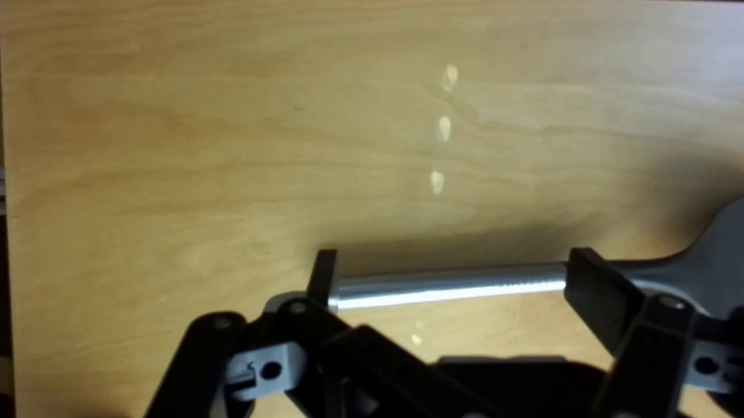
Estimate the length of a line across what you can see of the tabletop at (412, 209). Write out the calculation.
True span ≈ 45.6 cm
Opposite edges: (7, 209), (718, 209)
Span in pixels = 718 − 7 = 711 px
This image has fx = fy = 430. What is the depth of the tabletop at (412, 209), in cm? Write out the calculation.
Depth = focal length × true span / span in pixels = 430 × 45.6 / 711 = 27.6 cm
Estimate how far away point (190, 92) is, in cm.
25.9
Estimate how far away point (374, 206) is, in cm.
27.3
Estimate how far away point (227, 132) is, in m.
0.262
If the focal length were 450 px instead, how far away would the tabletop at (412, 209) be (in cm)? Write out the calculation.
Depth = focal length × true span / span in pixels = 450 × 45.6 / 711 = 28.9 cm
